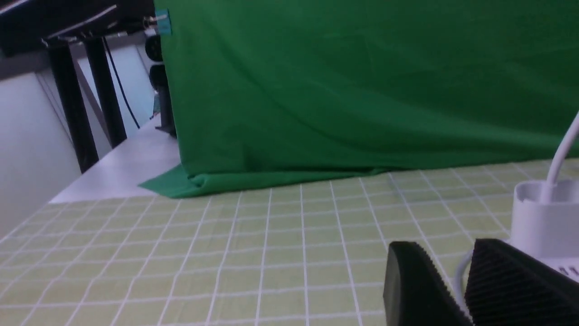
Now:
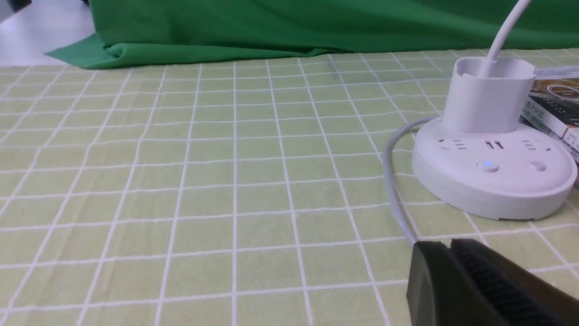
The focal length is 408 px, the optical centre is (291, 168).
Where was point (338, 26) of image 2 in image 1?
[395, 147]
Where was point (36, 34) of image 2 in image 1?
[131, 167]
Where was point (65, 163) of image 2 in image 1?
[155, 293]
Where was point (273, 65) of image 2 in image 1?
[337, 186]
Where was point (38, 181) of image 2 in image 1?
[132, 312]
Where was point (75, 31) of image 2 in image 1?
[162, 161]
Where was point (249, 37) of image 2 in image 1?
[313, 162]
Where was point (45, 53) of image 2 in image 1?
[138, 185]
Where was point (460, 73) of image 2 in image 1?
[521, 198]
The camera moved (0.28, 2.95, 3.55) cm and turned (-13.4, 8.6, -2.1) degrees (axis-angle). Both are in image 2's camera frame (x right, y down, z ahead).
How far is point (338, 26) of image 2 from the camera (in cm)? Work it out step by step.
Same point in image 1: (395, 147)
Lens distortion: small
With the camera's turn undone = (395, 147) rotated by (13.4, -8.6, 2.1) degrees = (337, 53)
Disparity in y = 53 - 26 = 27 px
Pixels from centre = 53 - 168 = -115 px
Depth = (focal length * move down - pixels from centre * move ahead) / disparity = (408 * 2.95 - (-115) * 3.55) / 27 = (1203.6 - (-408.25)) / 27 = 1611.85 / 27 = 59.7 cm
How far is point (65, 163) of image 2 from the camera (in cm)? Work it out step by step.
Same point in image 1: (155, 293)
Lens distortion: small
With the camera's turn undone = (155, 293) rotated by (13.4, -8.6, 2.1) degrees = (87, 192)
Disparity in y = 192 - 163 = 29 px
Pixels from centre = 192 - 168 = 24 px
Depth = (focal length * move down - pixels from centre * move ahead) / disparity = (408 * 2.95 - 24 * 3.55) / 29 = (1203.6 - 85.2) / 29 = 1118.4 / 29 = 38.6 cm
